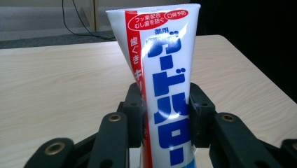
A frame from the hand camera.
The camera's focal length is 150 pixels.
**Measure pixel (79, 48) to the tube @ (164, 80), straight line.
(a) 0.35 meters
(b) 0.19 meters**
(a)

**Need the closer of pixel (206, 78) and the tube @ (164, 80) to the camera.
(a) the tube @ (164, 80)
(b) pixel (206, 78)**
(a)

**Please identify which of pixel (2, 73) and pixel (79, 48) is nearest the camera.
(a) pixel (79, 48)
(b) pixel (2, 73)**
(b)

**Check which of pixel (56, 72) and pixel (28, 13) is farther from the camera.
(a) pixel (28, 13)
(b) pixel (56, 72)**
(a)

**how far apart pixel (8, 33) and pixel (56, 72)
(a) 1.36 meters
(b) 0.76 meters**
(a)

